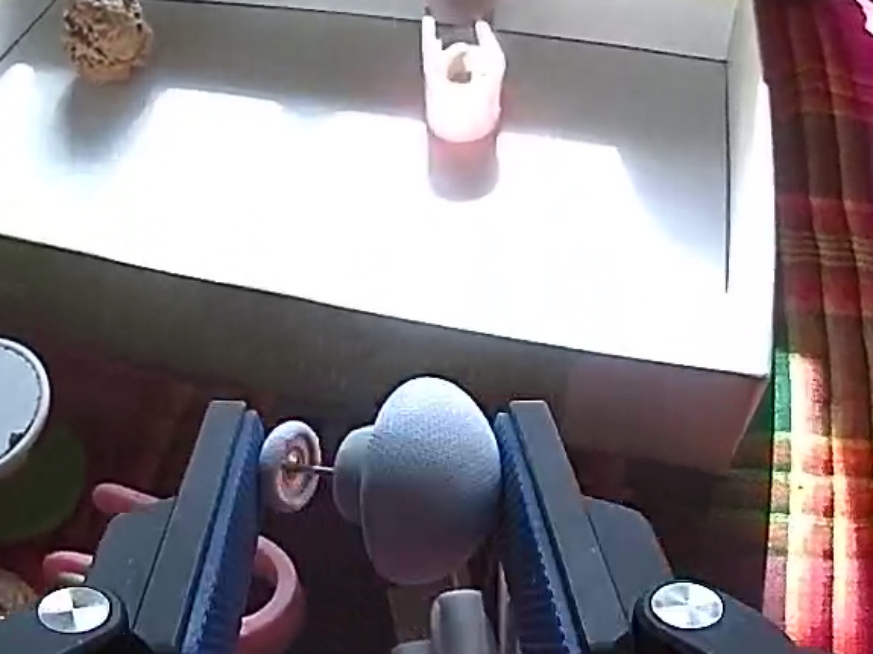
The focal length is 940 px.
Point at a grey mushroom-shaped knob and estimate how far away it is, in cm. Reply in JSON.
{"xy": [428, 484], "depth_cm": 10.4}
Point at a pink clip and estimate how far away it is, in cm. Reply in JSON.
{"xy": [462, 90], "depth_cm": 24.8}
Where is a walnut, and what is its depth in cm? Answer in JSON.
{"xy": [105, 37], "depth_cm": 27.2}
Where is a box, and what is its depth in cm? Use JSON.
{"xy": [254, 295], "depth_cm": 17.8}
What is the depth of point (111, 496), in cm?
17.1
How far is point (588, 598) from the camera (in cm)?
8.1
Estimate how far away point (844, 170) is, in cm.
24.1
